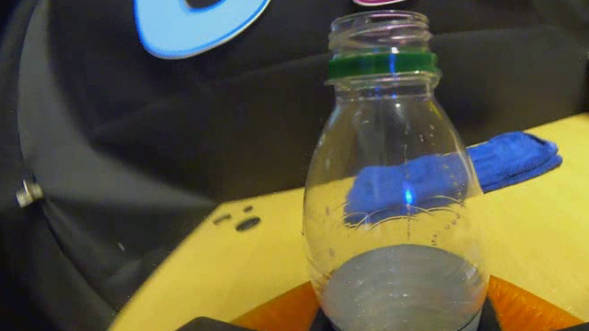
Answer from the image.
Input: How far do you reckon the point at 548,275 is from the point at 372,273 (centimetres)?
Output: Just about 21.0 cm.
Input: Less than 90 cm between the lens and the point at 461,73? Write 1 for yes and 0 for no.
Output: 1
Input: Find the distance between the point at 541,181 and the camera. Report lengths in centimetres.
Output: Looks like 26.8 cm.
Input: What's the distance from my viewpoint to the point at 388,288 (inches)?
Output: Depth: 3.0 in.
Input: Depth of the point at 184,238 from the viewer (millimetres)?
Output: Roughly 539 mm.
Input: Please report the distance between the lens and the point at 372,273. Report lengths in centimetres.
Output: I'd say 7.8 cm.
